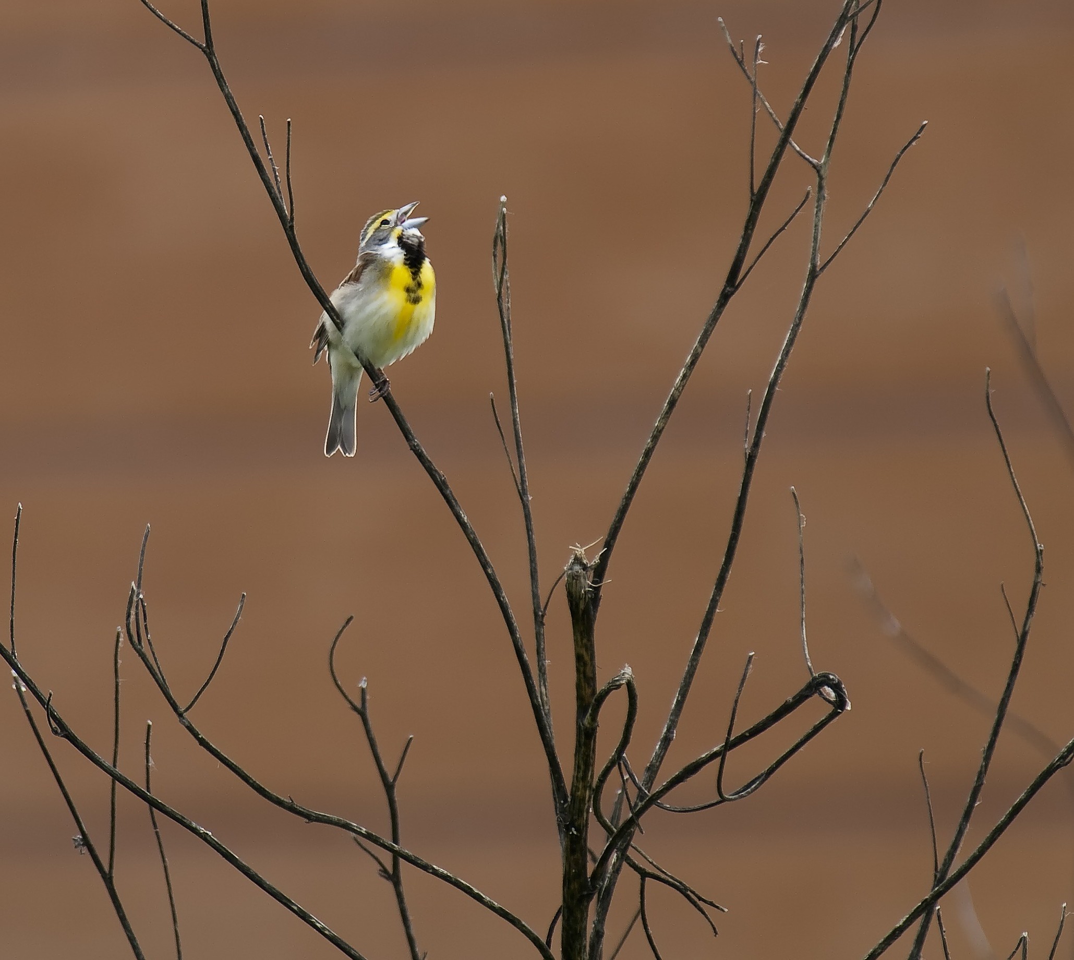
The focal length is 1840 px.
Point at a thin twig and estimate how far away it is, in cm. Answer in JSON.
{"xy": [519, 459], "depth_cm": 105.8}
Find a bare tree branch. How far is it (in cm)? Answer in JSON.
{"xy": [801, 577], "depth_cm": 102.3}
